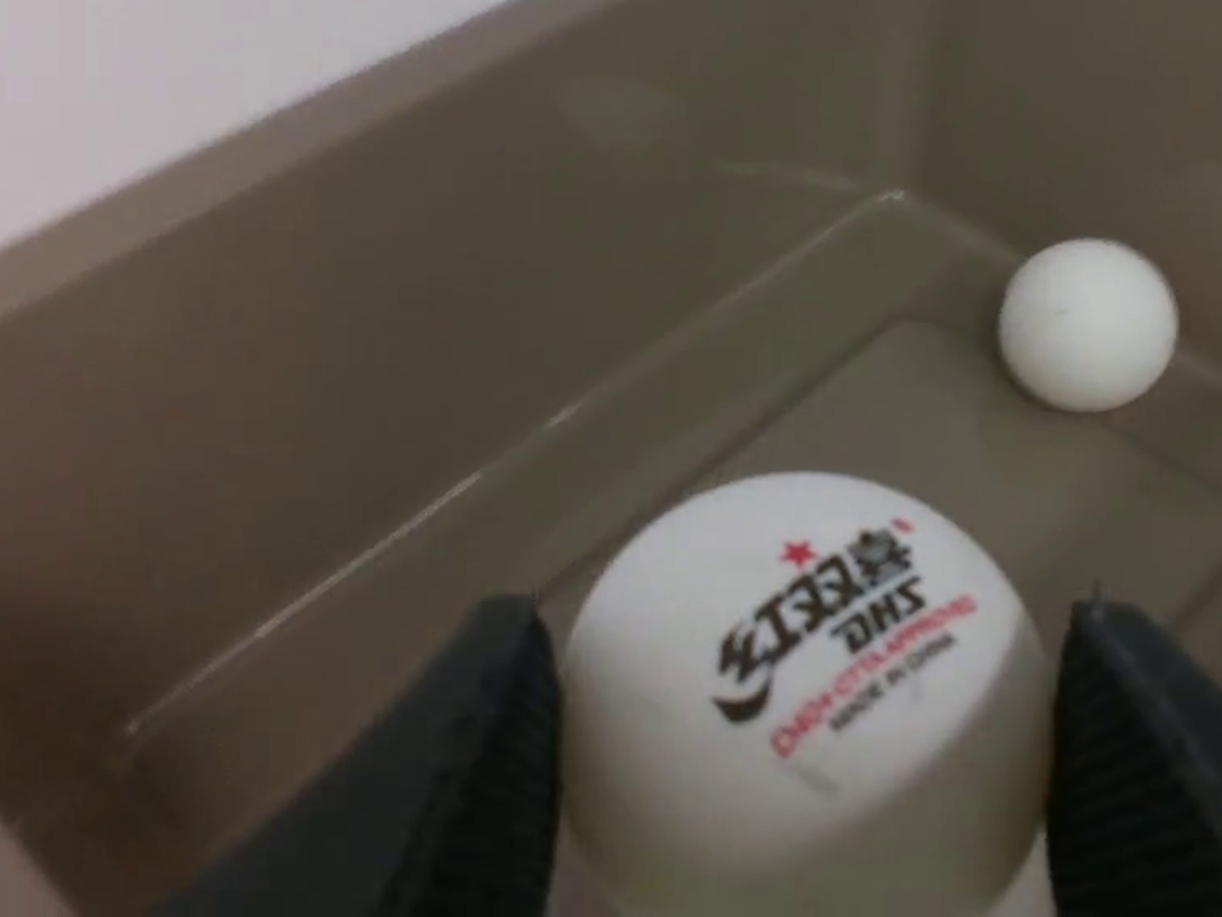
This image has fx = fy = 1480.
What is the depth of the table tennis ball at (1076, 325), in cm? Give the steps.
Physical size ~ 4.2 cm
Edge pixels: (999, 325), (1176, 325)
Size in the image = 1176 - 999 = 177 px
Depth = focal length * physical size / size in the image = 1480 * 4.2 / 177 = 35.1 cm
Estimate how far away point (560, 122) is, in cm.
31.9
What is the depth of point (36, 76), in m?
0.244
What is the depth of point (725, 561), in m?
0.113
